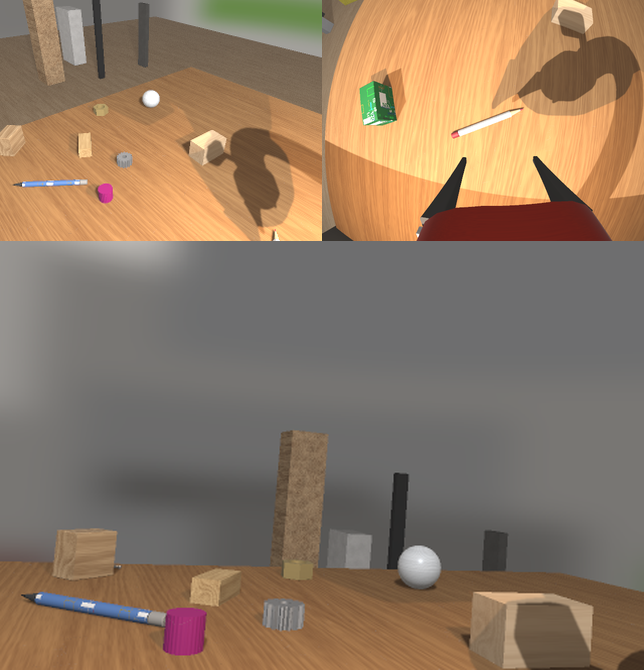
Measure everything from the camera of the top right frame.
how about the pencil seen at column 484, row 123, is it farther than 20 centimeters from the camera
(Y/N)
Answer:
Y
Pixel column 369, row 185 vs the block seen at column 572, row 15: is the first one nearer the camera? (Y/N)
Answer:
N
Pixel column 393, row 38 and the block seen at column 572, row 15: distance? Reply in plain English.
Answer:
distance from pixel column 393, row 38 to the block seen at column 572, row 15 is roughly 38.8 centimeters
